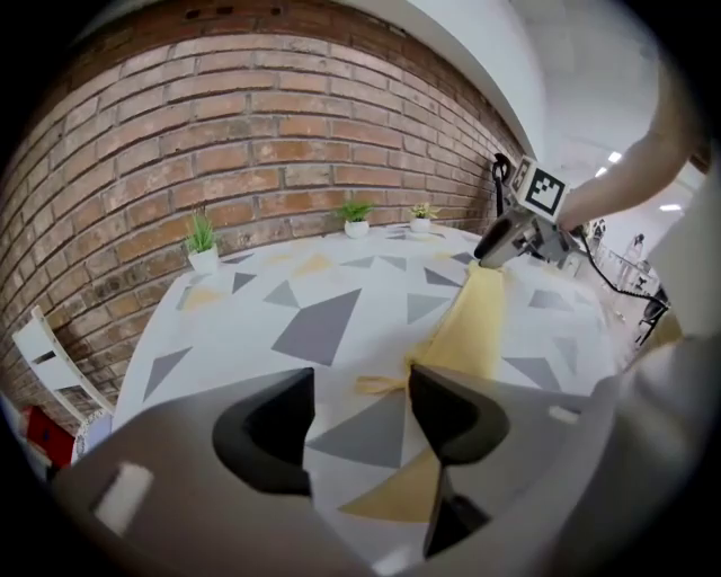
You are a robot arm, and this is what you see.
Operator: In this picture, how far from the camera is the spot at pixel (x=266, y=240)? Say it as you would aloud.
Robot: Fourteen inches
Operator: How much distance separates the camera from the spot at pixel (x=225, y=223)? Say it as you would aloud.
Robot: Twelve inches
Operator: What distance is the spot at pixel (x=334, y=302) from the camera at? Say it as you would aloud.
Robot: Eight inches
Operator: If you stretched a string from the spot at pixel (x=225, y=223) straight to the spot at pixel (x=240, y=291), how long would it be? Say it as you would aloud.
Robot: Eight inches
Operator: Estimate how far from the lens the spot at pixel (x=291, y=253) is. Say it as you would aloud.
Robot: Thirteen inches
